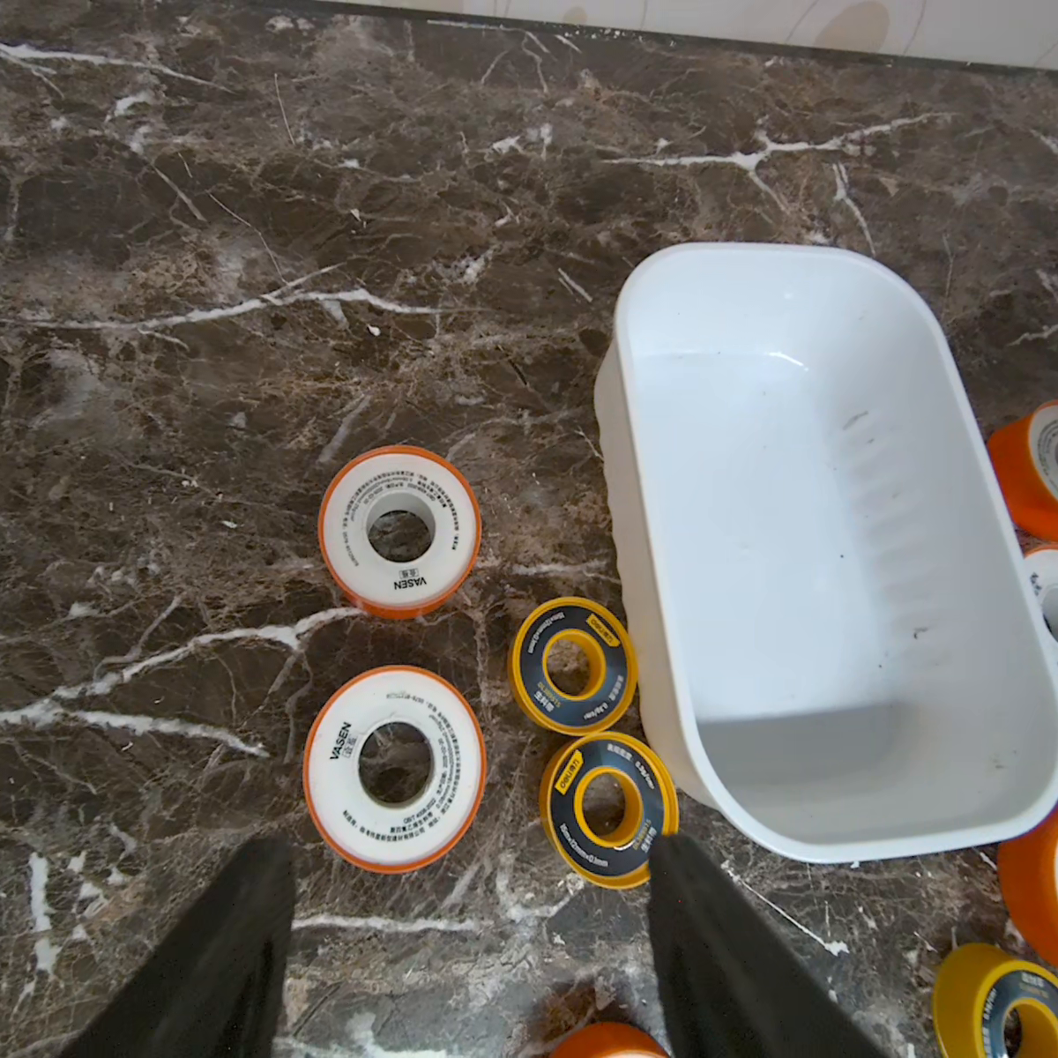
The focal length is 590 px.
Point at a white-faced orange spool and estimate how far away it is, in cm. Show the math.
Pixel: (398, 479)
Edge pixels: (365, 453), (436, 607)
Span in pixels = √((436 - 365)² + (607 - 453)²) = 170 px
Physical span ≈ 7.3 cm
Depth = focal length × physical span / span in pixels = 590 × 7.3 / 170 = 25.3 cm
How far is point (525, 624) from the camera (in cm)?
26.2
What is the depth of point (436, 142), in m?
0.359
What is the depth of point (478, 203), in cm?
34.9
